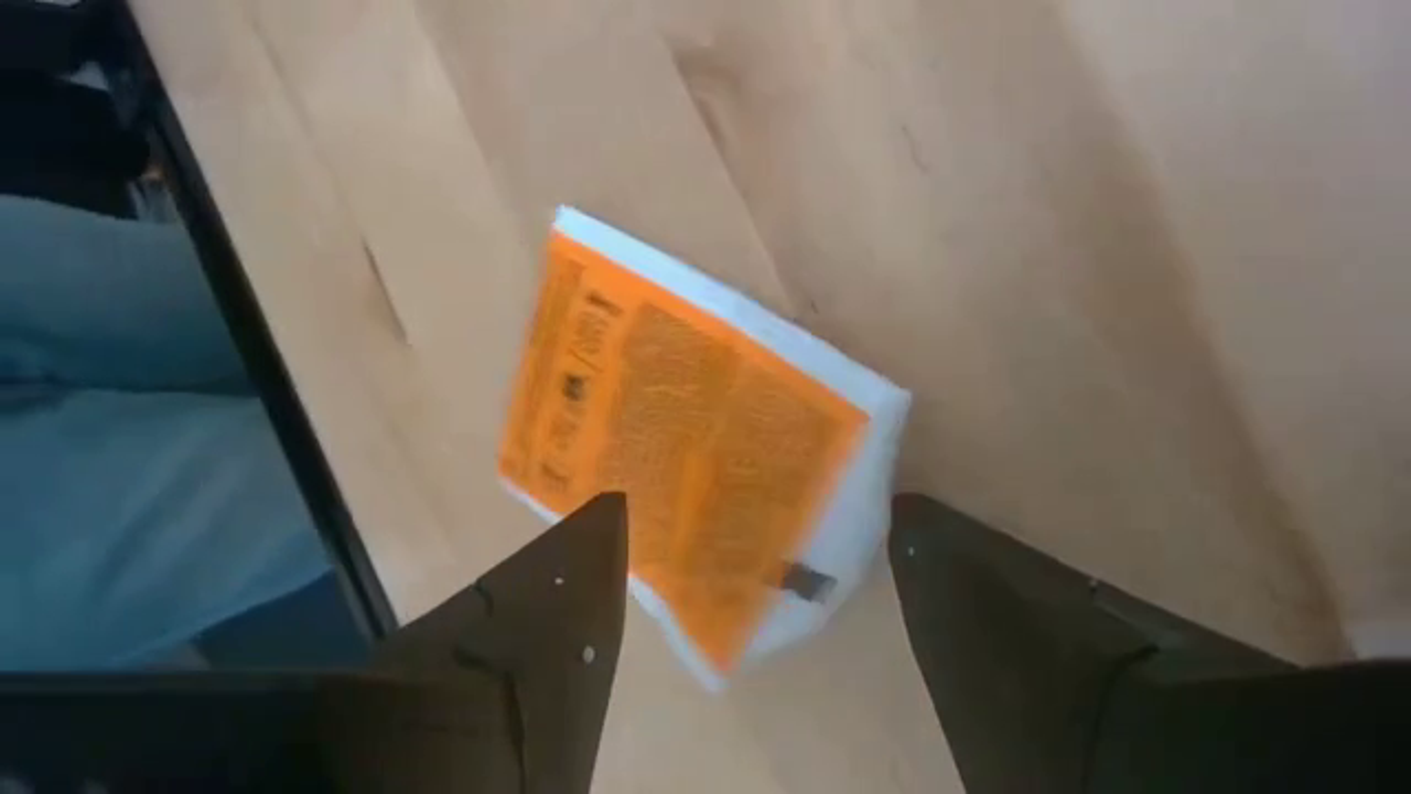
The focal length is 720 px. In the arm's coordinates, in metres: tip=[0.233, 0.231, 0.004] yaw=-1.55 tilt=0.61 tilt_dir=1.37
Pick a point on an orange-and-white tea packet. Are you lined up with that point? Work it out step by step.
Orange-and-white tea packet: at (686, 451)
Going straight down, the gripper lands at: (789, 510)
Gap right in the picture ≈ -0.020 m
Gap up in the picture ≈ 0.006 m
Picture right, in the arm's axes = (cos(yaw), sin(yaw)) = (cos(-1.55), sin(-1.55)) = (0.021, -1.000)
Picture up, in the arm's axes = (-sin(yaw), cos(yaw)) = (1.000, 0.021)
Move = gap right * picture right + gap up * picture up = -0.020 * (0.021, -1.000) + 0.006 * (1.000, 0.021) = (0.006, 0.020) m
Goal = tip + move = (0.233, 0.231) + (0.006, 0.020) = (0.239, 0.251) m
Distance to move = sqrt(0.006^2 + 0.020^2) = 0.021 m
Lined up (within 0.02 m)? 0.021 >= 0.02, so no
